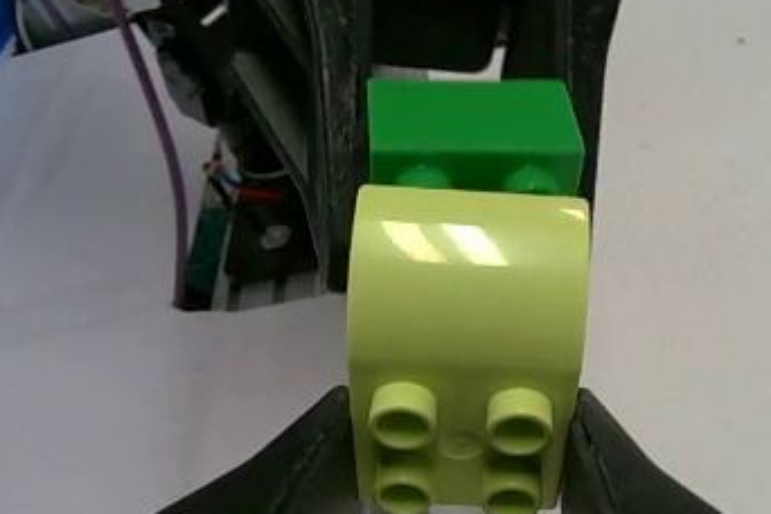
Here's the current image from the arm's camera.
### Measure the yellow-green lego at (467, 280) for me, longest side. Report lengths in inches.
Approximately 1.8 in.

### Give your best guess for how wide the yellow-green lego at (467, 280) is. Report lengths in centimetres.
About 3.1 cm across.

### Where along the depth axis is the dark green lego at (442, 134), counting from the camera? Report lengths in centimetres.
12.8 cm from the camera.

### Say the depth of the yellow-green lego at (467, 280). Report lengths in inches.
It's roughly 4.5 in from the lens.

